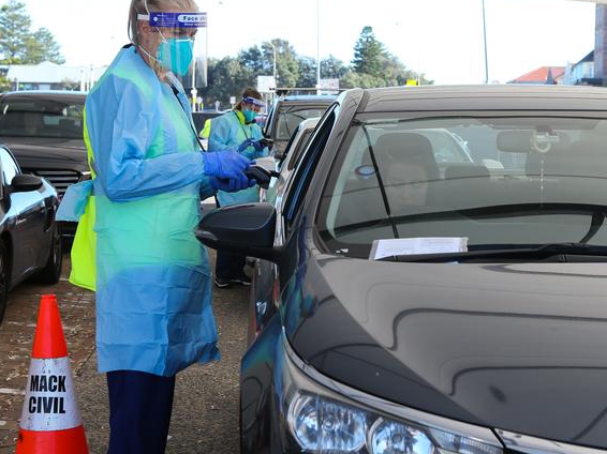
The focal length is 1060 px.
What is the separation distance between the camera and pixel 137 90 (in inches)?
142

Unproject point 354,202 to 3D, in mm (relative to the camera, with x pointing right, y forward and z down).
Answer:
(165, 3447, -78)

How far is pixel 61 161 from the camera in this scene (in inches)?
488

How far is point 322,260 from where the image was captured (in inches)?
118

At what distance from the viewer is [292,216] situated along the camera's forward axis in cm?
370

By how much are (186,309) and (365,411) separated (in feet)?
5.11

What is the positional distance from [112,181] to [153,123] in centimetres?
26

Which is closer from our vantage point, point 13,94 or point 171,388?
point 171,388

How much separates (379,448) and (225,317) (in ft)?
20.8

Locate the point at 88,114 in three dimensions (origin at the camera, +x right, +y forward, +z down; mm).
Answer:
(-739, 3655, -389)

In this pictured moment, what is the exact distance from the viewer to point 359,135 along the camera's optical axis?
378 cm

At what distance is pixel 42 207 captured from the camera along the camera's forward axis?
941 cm

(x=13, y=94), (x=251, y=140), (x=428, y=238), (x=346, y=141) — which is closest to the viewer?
(x=428, y=238)

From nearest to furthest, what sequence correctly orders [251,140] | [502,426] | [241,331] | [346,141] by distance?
1. [502,426]
2. [346,141]
3. [241,331]
4. [251,140]

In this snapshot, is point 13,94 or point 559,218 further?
point 13,94

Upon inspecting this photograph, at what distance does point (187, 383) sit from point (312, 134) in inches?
88.0

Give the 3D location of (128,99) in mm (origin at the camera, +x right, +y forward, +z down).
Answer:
(-590, 3578, -431)

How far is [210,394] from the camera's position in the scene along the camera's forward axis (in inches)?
239

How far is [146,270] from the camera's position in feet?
11.9

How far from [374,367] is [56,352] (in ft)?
6.67

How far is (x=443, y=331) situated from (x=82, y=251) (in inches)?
70.5

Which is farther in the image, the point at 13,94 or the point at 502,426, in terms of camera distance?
the point at 13,94

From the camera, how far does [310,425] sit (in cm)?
235
